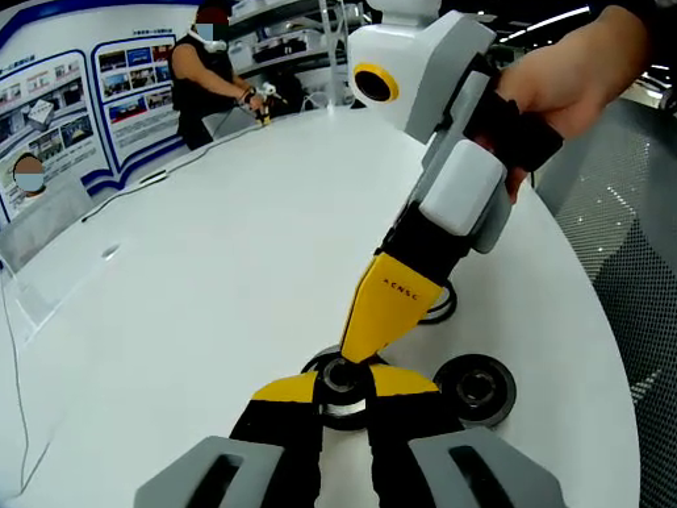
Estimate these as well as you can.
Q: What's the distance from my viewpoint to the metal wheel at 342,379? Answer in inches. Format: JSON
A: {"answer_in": 5.0}
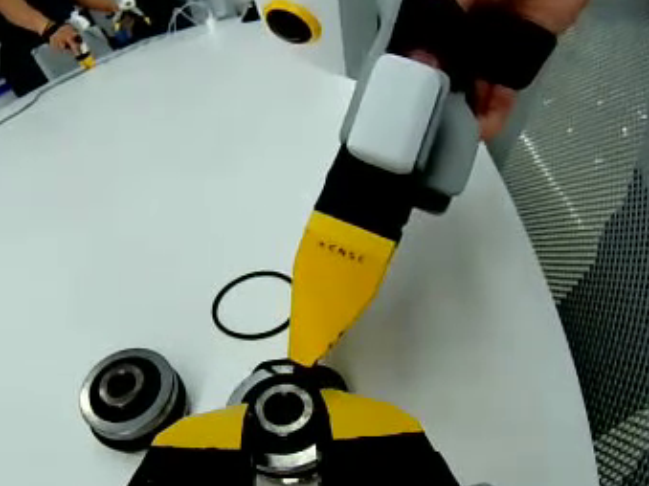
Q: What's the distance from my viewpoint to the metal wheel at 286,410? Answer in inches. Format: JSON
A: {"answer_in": 5.0}
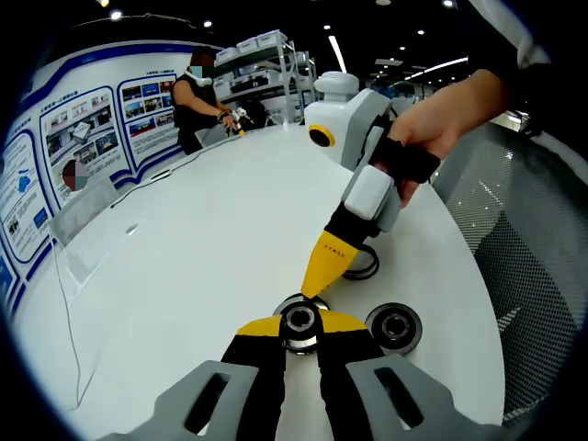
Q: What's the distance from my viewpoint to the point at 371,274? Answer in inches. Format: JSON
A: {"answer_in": 6.5}
